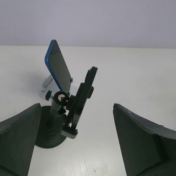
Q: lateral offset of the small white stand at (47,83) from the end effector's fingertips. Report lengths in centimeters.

left 9 cm

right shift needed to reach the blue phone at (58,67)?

no

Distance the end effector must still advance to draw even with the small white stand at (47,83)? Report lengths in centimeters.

about 19 cm

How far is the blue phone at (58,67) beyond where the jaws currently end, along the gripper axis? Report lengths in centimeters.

about 16 cm

